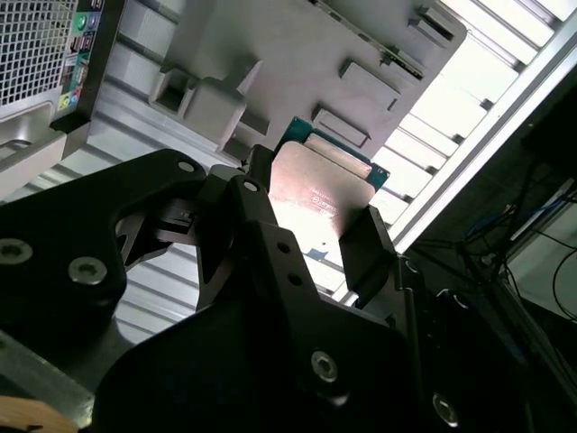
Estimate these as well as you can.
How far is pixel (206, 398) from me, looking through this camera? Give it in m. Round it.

0.06 metres.

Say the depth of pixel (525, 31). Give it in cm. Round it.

31 centimetres.

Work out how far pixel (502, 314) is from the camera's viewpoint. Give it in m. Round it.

1.02 metres.

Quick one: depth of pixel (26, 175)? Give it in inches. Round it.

11 inches.

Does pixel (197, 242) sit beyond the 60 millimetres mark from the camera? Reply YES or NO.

YES.

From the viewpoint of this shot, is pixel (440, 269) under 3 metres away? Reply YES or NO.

YES.

